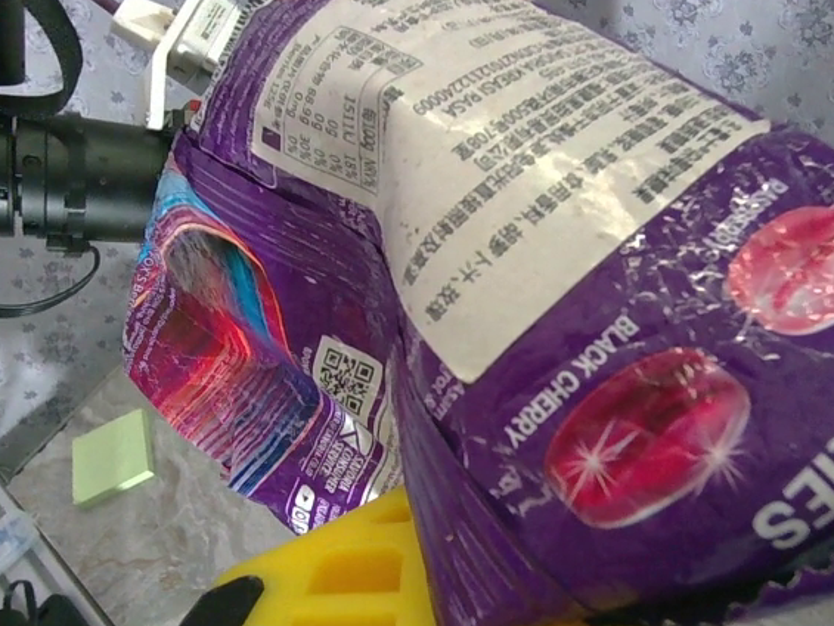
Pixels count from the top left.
So in this shot, is the green note right or left of the purple packet?
(a) left (b) right

a

The purple packet is where the green note needs to go. Does it have to move closer to the camera or farther from the camera?
(a) closer (b) farther

a

On screen, must the purple packet move down or up to reach the green note?
(a) down (b) up

a

Considering the gripper fingers open to 20 cm, is the green note too wide to fit between them?
(a) Yes (b) No

b

